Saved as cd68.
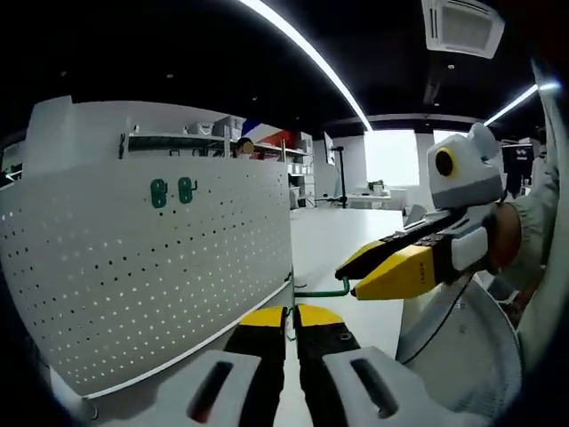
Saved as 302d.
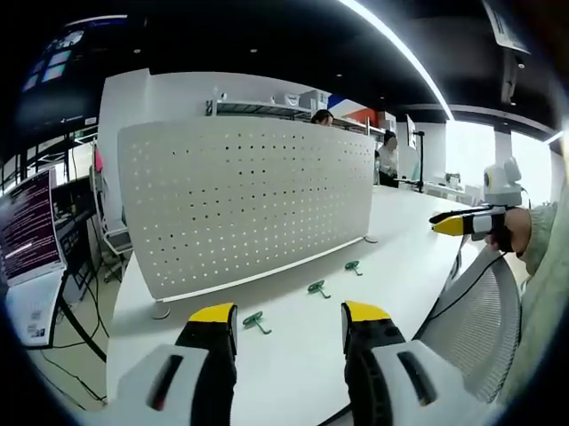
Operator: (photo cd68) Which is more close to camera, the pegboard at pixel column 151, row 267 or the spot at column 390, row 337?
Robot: the pegboard at pixel column 151, row 267
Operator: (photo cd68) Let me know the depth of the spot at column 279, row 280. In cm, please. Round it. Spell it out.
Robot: fifty-three centimetres
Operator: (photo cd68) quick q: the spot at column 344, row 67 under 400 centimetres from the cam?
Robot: yes
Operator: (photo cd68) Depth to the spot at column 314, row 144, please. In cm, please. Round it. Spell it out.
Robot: five hundred sixty-nine centimetres
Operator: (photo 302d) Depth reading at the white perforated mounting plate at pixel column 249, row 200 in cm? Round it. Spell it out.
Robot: thirty-nine centimetres
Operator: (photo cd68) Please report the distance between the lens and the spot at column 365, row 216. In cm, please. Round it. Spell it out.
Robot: one hundred fifty-three centimetres
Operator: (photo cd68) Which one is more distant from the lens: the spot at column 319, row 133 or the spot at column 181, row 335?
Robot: the spot at column 319, row 133
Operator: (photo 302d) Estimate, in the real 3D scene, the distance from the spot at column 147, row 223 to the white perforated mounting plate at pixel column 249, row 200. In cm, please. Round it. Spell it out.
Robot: twenty-two centimetres
